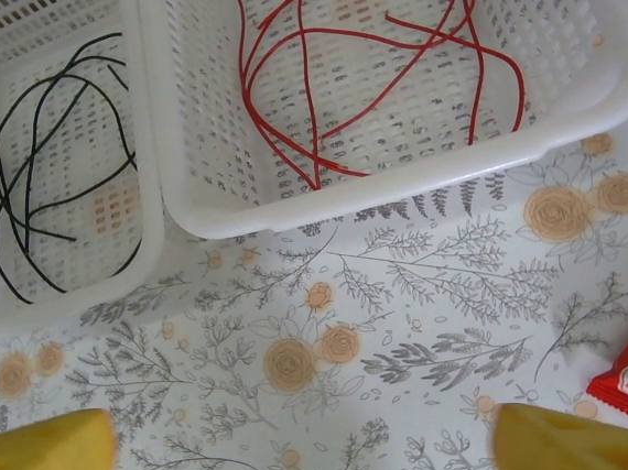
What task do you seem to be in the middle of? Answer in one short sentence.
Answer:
It looks like sorting wires into separate baskets by colour.
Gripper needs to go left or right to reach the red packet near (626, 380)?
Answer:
For the red packet near (626, 380), it's right.
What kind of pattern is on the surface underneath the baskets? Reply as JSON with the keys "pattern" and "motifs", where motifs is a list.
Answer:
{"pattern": "botanical print", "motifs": ["flowers", "leafy sprigs"]}
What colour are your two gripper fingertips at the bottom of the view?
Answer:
Yellow
